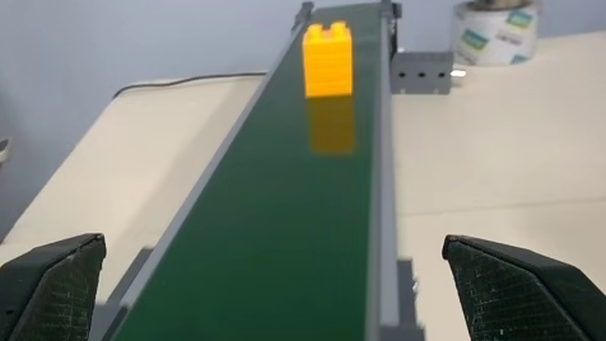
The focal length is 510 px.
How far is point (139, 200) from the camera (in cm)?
42.0
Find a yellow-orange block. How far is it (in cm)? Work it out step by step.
Location: (326, 47)
Edge pixels: (327, 29), (327, 96)
Apparent span = 96 - 29 = 67 px
True span ≈ 4.2 cm
Depth = focal length * true span / apparent span = 510 * 4.2 / 67 = 32.0 cm
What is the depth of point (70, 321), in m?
0.084
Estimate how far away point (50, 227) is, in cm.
40.6
